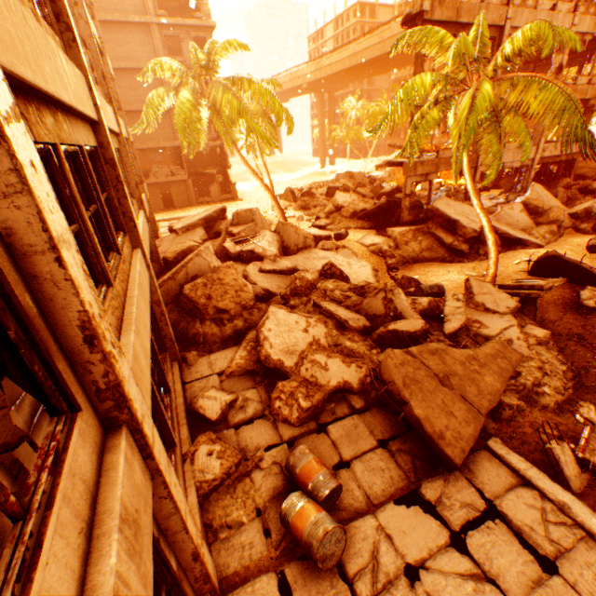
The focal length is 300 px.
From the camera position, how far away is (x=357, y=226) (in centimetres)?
1905

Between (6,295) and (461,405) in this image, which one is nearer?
(6,295)

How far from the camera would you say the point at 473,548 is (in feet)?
13.9

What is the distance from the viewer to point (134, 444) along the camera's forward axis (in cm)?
234

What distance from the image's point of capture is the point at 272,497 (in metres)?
5.11

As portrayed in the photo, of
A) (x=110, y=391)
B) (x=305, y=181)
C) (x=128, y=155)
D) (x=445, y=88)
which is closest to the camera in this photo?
(x=110, y=391)

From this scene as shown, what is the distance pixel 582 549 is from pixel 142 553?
5.68m

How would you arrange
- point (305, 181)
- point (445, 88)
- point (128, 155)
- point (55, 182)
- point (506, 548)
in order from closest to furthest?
point (55, 182) < point (506, 548) < point (445, 88) < point (128, 155) < point (305, 181)

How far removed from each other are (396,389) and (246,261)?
300 inches

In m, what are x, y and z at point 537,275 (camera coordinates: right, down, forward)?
(9.53, -0.91, 11.84)

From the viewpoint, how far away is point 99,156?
5332 mm

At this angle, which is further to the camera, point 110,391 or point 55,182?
point 55,182

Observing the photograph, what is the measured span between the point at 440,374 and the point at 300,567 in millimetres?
4072

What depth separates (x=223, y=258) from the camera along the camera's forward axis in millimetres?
11898

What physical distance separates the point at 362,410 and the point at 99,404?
5.53 metres

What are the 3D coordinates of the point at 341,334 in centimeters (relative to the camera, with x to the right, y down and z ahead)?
(116, 98, 796)

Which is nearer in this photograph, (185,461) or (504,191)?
(185,461)

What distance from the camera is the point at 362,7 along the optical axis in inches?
2571

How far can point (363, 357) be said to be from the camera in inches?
288

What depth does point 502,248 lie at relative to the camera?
46.9 ft

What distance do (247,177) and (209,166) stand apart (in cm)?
2930

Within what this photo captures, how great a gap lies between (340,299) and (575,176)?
24772 mm

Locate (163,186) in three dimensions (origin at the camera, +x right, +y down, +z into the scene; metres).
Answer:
(-13.91, -11.50, 30.80)
